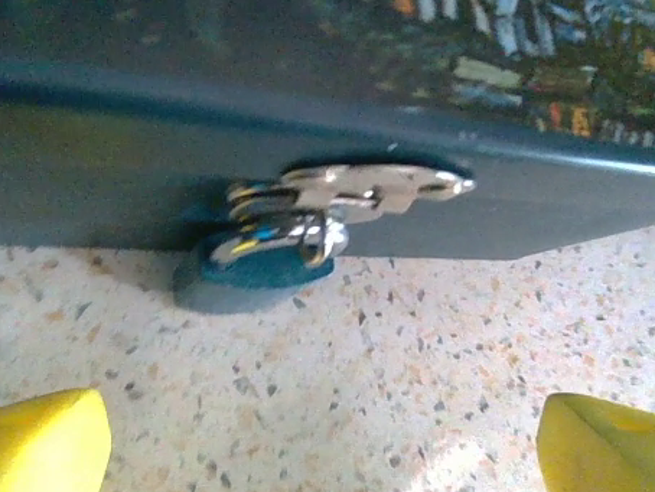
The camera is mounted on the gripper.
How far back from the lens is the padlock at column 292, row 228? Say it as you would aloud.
eight centimetres

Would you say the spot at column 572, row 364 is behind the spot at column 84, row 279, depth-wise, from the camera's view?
yes

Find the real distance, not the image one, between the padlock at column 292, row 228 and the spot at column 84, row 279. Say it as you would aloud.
five centimetres

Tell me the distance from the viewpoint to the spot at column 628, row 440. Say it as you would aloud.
seven centimetres

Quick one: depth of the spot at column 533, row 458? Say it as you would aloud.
fourteen centimetres

